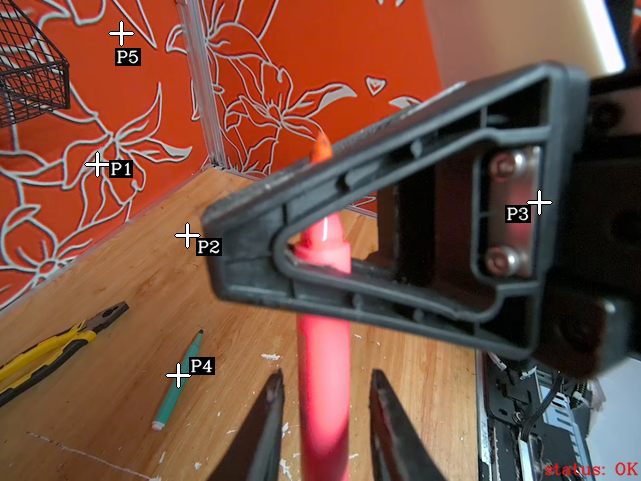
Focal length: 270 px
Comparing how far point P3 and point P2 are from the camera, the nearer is point P3.
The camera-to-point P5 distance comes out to 49.2cm.
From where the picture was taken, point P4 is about 37.7cm away.
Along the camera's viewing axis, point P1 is 52.4cm out.
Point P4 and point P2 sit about 28.2cm from each other.
